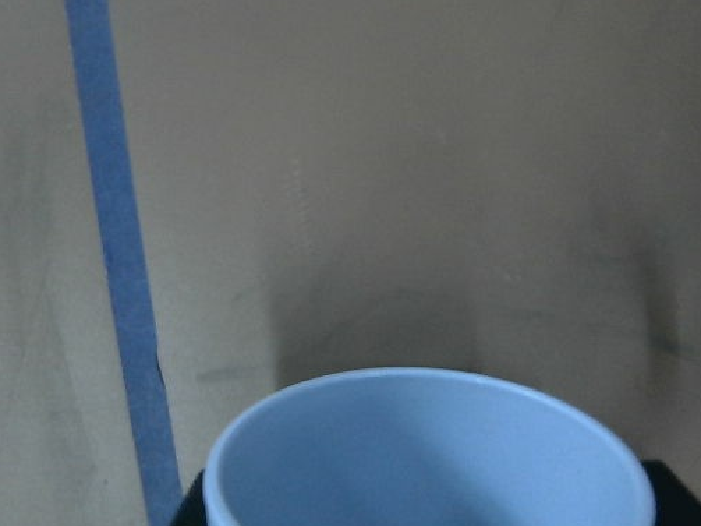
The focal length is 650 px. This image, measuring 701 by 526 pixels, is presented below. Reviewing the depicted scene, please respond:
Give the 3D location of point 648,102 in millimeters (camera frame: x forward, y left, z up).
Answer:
(147, -69, 37)

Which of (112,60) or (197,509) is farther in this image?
(112,60)

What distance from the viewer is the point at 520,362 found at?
0.158m

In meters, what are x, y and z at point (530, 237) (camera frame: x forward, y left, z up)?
(0.153, -0.043, 0.006)

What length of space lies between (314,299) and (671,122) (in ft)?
0.308

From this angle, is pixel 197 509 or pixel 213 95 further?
pixel 213 95

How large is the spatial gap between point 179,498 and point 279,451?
0.039 metres

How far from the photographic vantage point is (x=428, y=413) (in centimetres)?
15.3

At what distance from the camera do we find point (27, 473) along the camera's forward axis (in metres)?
0.171

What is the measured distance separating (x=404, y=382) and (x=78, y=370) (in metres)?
0.082

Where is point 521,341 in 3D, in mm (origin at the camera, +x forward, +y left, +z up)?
(157, -42, -19)

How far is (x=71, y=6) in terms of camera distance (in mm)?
152

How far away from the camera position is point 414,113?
0.151 metres

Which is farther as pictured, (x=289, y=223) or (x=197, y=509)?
(x=289, y=223)

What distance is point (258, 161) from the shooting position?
0.155 meters

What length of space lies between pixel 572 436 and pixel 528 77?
0.084m

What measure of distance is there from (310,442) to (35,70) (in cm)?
10.9

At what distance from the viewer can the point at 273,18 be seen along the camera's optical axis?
14.9 cm

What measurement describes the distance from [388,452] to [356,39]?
9.7 centimetres

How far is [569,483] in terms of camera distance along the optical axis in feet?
0.477

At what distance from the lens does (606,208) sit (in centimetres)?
15.1
